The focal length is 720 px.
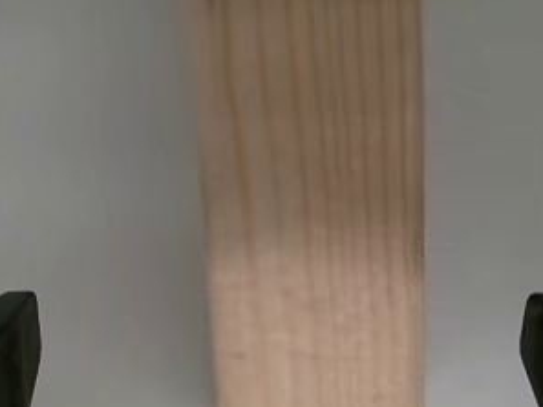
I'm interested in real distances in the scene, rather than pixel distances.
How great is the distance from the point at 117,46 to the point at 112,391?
8.9cm

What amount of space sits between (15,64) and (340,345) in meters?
0.102

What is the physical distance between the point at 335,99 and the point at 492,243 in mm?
95

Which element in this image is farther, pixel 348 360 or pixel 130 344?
pixel 130 344

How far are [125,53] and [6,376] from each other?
95 millimetres

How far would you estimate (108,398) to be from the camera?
187mm

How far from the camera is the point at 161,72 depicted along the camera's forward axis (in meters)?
0.168

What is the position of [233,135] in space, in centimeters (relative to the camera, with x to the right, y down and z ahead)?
(-0.6, -1.0, 10.7)

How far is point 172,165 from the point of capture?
173 millimetres

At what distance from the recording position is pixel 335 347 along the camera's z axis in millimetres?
117

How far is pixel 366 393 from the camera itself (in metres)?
0.119

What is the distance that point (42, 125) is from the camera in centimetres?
16.8

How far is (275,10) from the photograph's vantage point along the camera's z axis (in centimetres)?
10.4

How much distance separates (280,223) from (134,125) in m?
0.071

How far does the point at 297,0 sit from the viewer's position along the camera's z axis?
0.104 metres

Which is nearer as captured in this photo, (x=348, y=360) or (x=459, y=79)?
(x=348, y=360)

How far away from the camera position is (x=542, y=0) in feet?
0.563

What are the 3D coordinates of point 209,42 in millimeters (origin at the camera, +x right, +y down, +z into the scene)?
(-9, -23, 104)

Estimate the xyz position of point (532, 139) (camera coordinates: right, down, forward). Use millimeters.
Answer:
(63, -16, 180)

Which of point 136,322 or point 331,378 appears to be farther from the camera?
point 136,322
